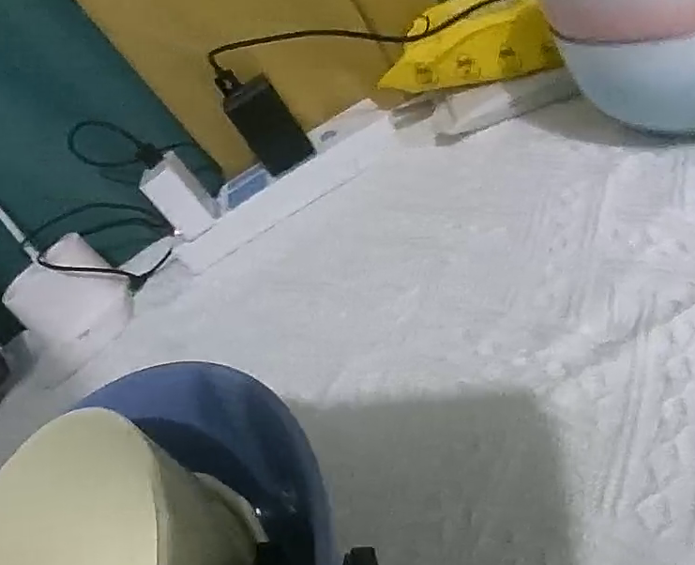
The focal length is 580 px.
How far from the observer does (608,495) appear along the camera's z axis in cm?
15.7

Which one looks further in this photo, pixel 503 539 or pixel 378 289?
pixel 378 289

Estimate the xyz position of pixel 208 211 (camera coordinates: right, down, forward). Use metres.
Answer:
(-0.100, -0.054, 0.413)

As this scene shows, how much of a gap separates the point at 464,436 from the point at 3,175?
0.434 metres

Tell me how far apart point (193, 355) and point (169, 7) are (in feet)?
0.843

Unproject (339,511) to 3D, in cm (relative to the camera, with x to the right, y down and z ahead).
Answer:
(-0.3, 8.5, 20.4)

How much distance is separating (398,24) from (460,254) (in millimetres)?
235

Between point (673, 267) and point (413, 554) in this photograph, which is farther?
point (673, 267)

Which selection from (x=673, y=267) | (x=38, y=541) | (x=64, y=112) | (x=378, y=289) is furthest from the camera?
(x=64, y=112)

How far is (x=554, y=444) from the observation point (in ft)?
0.594

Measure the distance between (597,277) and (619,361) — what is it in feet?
0.156

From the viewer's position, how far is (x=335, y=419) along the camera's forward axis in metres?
0.243

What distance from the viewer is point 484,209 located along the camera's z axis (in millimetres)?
305

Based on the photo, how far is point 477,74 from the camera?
0.370m

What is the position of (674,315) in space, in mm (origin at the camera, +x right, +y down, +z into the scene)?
(123, 7, 193)

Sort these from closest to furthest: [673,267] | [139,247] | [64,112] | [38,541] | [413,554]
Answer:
[38,541], [413,554], [673,267], [64,112], [139,247]

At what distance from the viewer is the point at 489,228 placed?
0.291 metres

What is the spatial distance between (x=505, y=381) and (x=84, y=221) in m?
0.404

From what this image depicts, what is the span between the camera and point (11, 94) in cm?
41.3

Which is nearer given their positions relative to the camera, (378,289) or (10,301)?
(378,289)

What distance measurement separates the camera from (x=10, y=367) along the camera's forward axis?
1.646 ft

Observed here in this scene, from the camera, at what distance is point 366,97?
46.3 centimetres

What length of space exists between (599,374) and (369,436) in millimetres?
94
